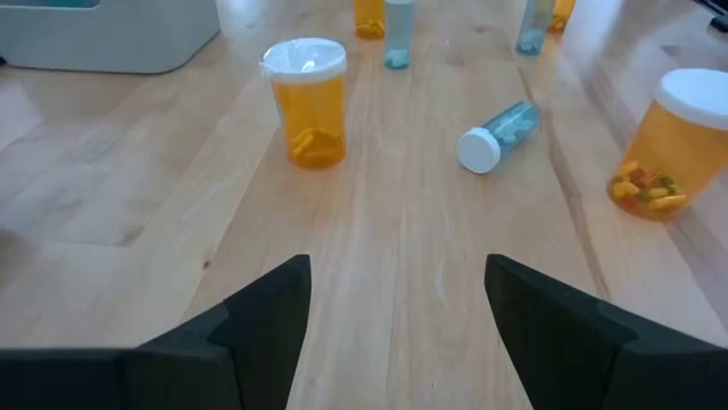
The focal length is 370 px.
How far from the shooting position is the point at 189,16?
33.8 centimetres

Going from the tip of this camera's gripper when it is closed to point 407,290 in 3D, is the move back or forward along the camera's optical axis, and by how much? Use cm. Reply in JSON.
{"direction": "forward", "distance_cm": 6.2}

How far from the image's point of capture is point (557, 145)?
246 mm

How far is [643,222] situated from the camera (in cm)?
19.7

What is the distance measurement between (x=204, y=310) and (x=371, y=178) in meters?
0.117

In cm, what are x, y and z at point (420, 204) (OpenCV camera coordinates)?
(3.0, -0.3, 21.1)

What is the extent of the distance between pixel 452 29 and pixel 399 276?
0.317m

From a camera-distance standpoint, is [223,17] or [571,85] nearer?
[571,85]

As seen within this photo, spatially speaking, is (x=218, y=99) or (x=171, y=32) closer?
(x=218, y=99)

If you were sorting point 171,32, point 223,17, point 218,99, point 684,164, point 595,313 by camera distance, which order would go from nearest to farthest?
point 595,313
point 684,164
point 218,99
point 171,32
point 223,17

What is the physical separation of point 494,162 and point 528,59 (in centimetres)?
18.0

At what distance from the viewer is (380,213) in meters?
0.206

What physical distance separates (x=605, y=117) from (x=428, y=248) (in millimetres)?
186

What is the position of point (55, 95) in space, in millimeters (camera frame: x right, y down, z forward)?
(-266, -97, 310)

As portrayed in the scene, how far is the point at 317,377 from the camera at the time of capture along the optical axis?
0.477 ft

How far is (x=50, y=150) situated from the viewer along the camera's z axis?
0.254 meters

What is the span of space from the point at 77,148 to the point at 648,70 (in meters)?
0.460

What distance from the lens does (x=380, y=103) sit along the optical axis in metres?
0.289

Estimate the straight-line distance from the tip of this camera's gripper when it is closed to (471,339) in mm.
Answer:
67

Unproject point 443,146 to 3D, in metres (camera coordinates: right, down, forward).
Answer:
(0.051, -0.042, 0.248)

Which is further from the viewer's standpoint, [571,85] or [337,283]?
[571,85]

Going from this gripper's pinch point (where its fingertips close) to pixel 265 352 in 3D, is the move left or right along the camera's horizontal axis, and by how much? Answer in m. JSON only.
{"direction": "left", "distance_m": 0.030}

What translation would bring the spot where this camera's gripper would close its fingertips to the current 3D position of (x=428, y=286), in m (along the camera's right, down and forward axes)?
(0.018, 0.017, 0.064)

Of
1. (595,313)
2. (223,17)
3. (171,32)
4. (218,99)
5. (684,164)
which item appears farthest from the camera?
(223,17)

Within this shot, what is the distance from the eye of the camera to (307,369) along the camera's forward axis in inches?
5.81

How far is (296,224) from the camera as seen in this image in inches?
7.95

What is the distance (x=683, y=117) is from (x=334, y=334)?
180mm
